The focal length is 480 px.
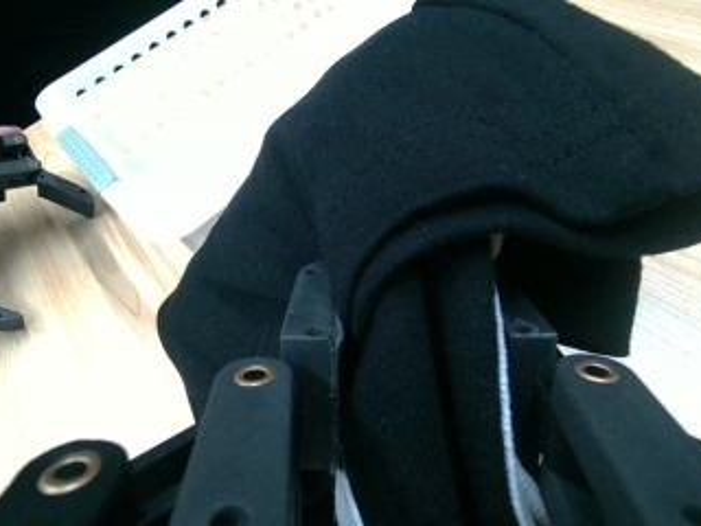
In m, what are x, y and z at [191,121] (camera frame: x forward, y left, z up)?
(0.386, 0.128, 0.114)

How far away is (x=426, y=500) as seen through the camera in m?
0.065

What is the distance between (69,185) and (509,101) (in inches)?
13.72

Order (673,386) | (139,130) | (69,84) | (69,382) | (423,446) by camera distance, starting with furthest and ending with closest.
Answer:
(139,130) > (69,84) > (69,382) > (673,386) > (423,446)

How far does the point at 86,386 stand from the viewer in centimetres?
26.7

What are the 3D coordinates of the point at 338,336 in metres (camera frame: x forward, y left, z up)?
(0.075, 0.002, -0.012)

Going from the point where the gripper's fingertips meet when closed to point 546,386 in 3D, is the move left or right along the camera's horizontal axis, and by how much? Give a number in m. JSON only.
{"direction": "right", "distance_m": 0.020}

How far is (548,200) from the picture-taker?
0.069m

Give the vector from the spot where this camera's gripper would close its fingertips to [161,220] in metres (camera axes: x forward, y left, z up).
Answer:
(0.092, 0.091, 0.025)

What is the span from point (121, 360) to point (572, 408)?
10.49 inches

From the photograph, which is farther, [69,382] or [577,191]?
[69,382]

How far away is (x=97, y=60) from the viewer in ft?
1.064

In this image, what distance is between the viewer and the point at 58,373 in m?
0.278

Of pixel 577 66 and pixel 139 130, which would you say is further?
pixel 139 130

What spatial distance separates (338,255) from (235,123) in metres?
0.325

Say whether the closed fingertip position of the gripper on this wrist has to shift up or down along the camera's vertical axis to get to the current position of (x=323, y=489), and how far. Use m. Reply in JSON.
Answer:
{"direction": "down", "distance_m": 0.028}

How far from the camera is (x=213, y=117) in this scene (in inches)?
15.09

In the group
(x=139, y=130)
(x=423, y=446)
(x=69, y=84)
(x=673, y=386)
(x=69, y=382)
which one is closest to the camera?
(x=423, y=446)

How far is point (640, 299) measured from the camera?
0.704ft

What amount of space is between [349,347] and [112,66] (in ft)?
1.115

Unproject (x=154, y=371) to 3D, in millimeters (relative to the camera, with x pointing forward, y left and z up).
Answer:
(261, 107, -59)

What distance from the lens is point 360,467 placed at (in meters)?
0.072

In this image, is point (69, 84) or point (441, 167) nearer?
point (441, 167)

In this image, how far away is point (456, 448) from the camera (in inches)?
2.67

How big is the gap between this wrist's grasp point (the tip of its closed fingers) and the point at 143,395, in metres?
0.196

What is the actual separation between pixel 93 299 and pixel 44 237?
0.306ft

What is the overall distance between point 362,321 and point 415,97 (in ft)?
0.132
